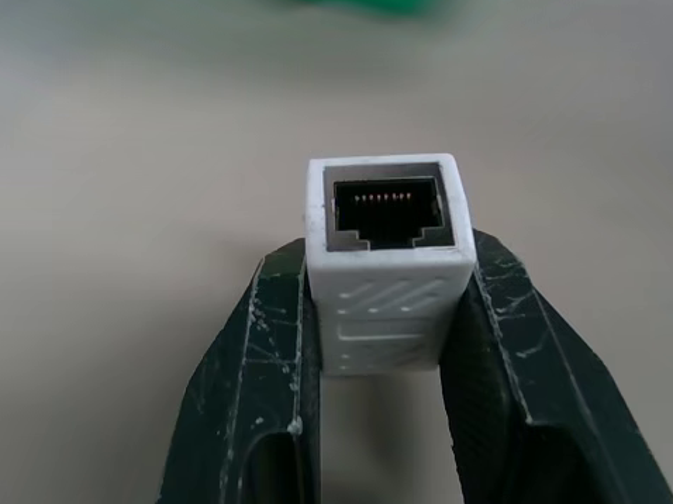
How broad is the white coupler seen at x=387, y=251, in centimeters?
2.1 cm
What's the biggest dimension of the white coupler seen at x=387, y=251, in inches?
1.3 in
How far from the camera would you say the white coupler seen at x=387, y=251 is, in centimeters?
7.1 cm
